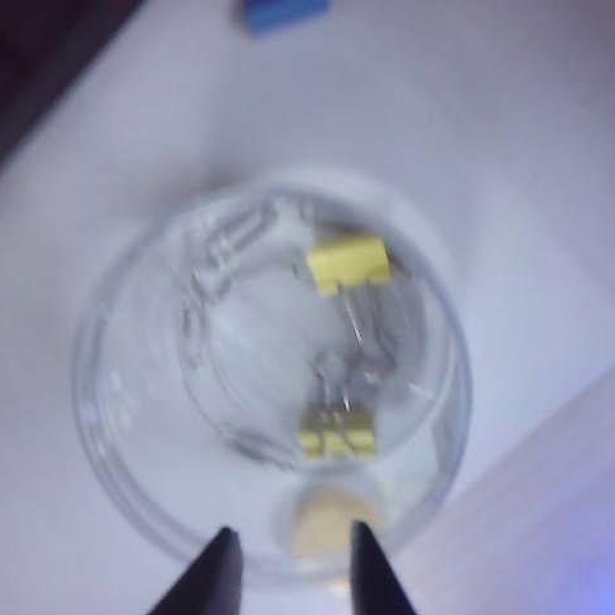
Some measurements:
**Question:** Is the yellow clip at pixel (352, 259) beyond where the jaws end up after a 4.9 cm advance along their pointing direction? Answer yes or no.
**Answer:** Yes

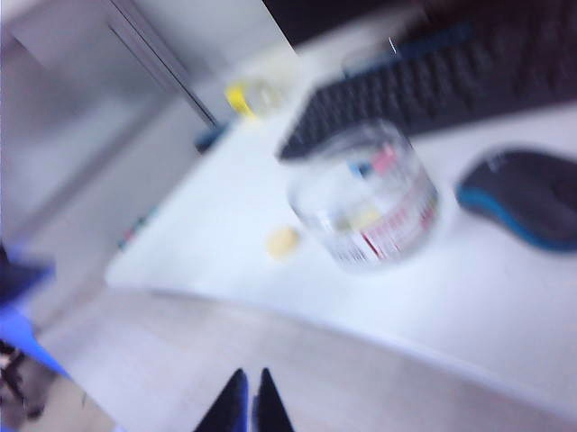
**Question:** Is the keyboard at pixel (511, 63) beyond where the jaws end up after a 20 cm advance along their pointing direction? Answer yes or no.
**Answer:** Yes

